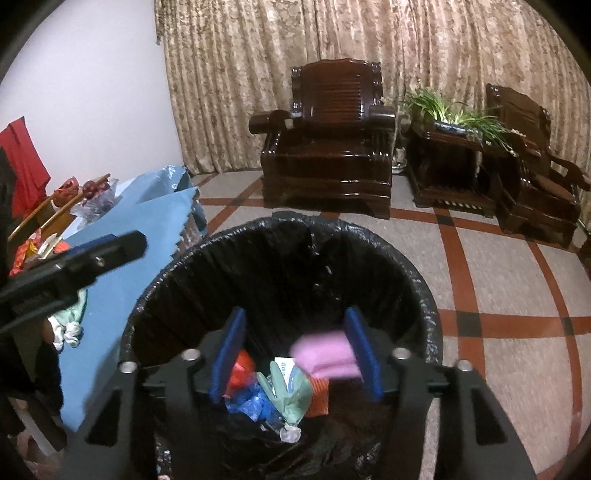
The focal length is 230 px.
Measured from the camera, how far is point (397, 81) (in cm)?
125.0

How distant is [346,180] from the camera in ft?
3.932

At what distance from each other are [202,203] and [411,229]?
156.3 centimetres

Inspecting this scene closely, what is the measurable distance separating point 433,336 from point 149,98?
285.3 centimetres

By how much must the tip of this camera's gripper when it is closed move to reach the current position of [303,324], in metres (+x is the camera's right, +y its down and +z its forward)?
(0.013, 0.093, 0.263)

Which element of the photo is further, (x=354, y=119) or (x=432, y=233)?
(x=354, y=119)

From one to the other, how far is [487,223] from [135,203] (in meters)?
1.864

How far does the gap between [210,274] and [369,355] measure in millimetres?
284

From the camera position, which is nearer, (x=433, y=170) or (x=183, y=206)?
(x=183, y=206)

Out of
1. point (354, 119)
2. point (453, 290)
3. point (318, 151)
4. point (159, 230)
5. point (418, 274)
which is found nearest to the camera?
point (418, 274)

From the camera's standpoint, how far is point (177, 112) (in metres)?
2.025

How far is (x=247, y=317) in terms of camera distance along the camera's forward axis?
1.220ft

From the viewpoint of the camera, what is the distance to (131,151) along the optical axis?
1657mm

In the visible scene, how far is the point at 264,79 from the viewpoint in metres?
1.643

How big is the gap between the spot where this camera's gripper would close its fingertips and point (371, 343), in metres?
0.054

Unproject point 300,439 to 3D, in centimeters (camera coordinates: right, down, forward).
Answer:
(0.8, 32.0, 28.9)

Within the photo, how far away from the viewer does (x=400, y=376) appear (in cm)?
6.4

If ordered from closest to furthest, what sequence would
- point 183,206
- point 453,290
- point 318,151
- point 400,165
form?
point 183,206, point 453,290, point 318,151, point 400,165

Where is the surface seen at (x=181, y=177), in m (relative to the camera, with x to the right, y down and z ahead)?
(-0.591, -0.383, 1.022)

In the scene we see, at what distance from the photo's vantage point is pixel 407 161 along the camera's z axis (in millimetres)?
1598

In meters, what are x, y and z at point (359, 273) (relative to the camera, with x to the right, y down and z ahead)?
(0.082, 0.027, 0.282)

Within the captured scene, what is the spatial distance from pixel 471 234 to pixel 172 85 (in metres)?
3.157

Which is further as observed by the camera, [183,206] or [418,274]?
[183,206]

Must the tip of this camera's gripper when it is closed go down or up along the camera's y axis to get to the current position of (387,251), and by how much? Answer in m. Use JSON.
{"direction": "up", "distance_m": 0.037}

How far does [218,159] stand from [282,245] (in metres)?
2.374

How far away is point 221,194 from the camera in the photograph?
183.0 centimetres

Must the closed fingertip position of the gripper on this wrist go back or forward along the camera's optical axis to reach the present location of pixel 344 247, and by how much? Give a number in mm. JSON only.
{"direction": "forward", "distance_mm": 157}
